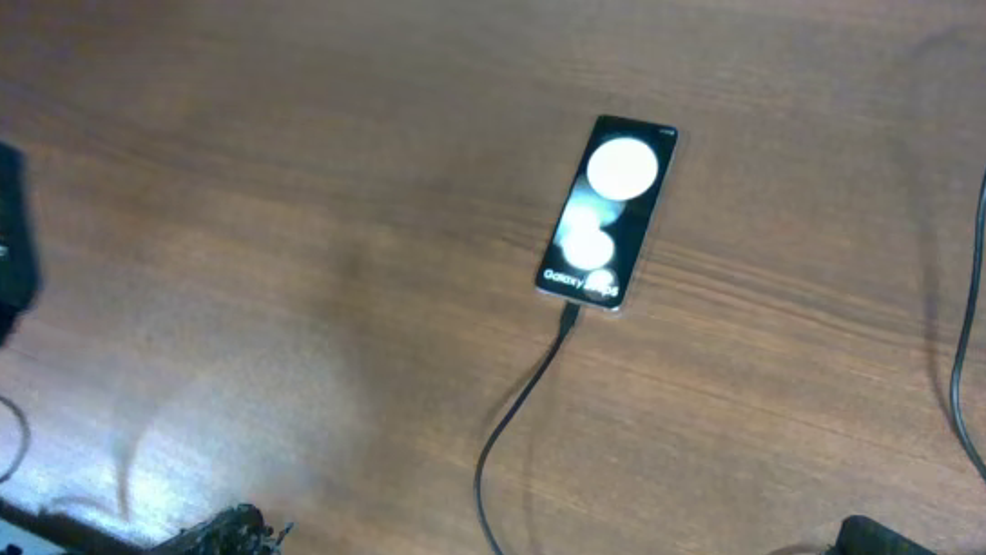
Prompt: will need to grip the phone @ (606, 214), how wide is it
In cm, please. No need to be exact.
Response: The span of the phone @ (606, 214) from edge to edge is 7 cm.

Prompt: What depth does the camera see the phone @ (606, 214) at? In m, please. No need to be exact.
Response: The estimated depth of the phone @ (606, 214) from the camera is 0.47 m.

